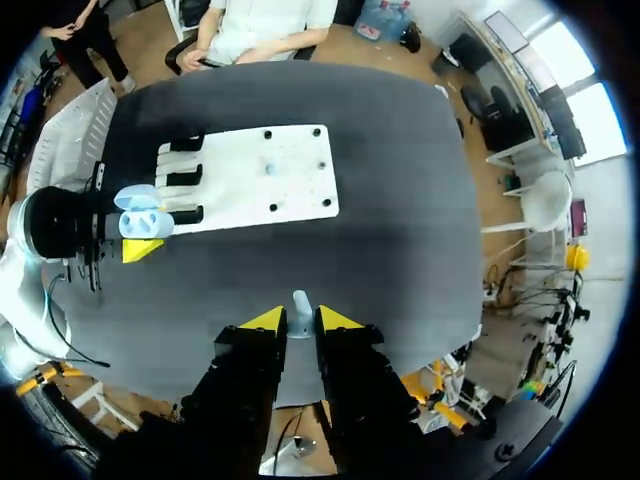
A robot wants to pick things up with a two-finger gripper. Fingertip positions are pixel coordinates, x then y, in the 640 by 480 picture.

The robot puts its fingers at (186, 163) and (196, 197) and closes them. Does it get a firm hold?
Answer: Yes

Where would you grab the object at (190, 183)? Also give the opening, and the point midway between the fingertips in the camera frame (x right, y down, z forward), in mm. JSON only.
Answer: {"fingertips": [[188, 168], [188, 194]], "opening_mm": 42, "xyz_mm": [-185, -81, 282]}

